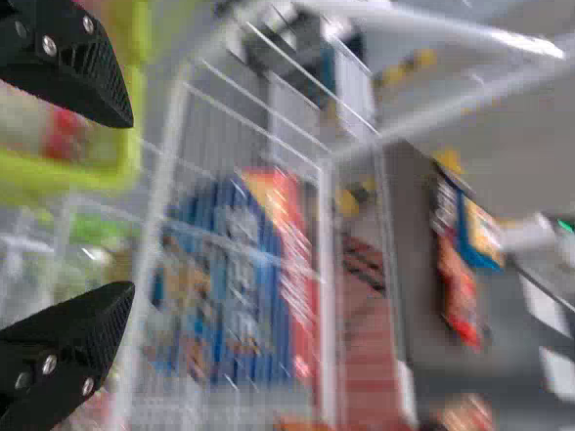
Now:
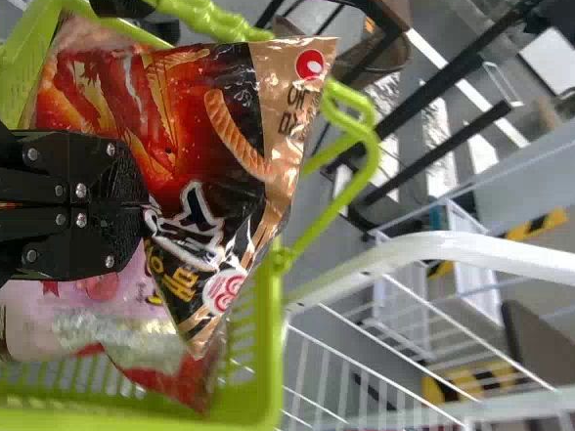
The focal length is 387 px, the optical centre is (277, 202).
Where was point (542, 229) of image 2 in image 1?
[415, 72]
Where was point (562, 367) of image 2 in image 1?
[409, 170]
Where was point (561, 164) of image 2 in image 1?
[437, 7]
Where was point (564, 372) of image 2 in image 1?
[410, 173]
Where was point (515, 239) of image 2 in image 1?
[392, 79]
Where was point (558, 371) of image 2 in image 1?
[406, 172]
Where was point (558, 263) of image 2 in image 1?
[365, 7]
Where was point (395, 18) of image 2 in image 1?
out of view
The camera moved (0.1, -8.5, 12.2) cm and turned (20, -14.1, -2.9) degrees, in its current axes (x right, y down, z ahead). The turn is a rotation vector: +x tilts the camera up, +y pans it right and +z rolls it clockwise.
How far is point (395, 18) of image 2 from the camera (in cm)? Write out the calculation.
Match in image 1: out of view, so can't triangulate
Depth ≈ 99.8 cm
